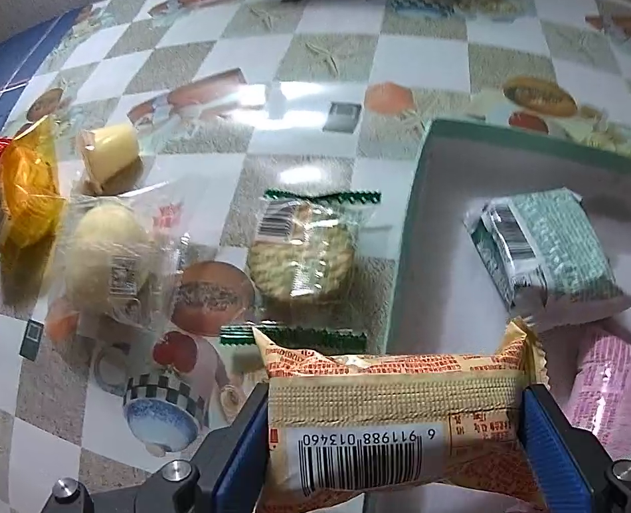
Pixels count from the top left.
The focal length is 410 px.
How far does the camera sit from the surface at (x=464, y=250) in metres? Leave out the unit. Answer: 0.189
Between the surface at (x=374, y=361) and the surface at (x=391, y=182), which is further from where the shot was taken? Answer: surface at (x=391, y=182)
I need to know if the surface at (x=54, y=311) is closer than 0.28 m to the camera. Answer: yes
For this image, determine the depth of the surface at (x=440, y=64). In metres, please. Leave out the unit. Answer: 0.249
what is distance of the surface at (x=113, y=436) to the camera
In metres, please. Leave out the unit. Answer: 0.180
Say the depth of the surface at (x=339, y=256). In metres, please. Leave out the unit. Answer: 0.178
